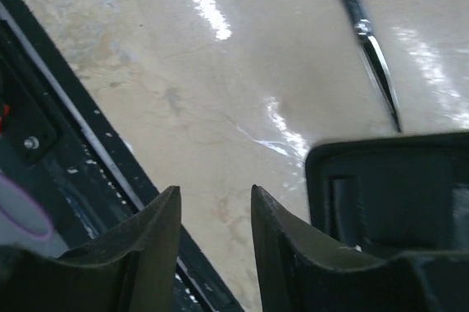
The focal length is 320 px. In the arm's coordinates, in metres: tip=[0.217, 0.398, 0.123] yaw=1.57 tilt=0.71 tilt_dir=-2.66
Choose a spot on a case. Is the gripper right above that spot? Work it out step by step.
Case: pixel (392, 190)
Spot straight below the gripper: (269, 142)
Gap right in the picture ≈ 0.087 m
Gap up in the picture ≈ -0.023 m
Picture right, in the arm's axes = (cos(yaw), sin(yaw)) = (cos(1.57), sin(1.57)) = (0.001, 1.000)
Picture up, in the arm's axes = (-sin(yaw), cos(yaw)) = (-1.000, 0.001)
Move = gap right × picture right + gap up × picture up = 0.087 × (0.001, 1.000) + (-0.023) × (-1.000, 0.001) = (0.023, 0.087) m
New position = tip + move = (0.217, 0.398) + (0.023, 0.087) = (0.240, 0.485) m
Length of the move = √(0.023² + 0.087²) = 0.090 m
Lined up (within 0.02 m)? 0.090 ≥ 0.02, so no
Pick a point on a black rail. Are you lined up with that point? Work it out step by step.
Black rail: pixel (73, 124)
Spot straight below the gripper: (269, 142)
Gap right in the picture ≈ -0.198 m
Gap up in the picture ≈ 0.002 m
Picture right, in the arm's axes = (cos(yaw), sin(yaw)) = (cos(1.57), sin(1.57)) = (0.001, 1.000)
Picture up, in the arm's axes = (-sin(yaw), cos(yaw)) = (-1.000, 0.001)
Move = gap right × picture right + gap up × picture up = -0.198 × (0.001, 1.000) + 0.002 × (-1.000, 0.001) = (-0.002, -0.198) m
New position = tip + move = (0.217, 0.398) + (-0.002, -0.198) = (0.215, 0.200) m
Length of the move = √((-0.002)² + (-0.198)²) = 0.198 m
Lined up (within 0.02 m)? 0.198 ≥ 0.02, so no
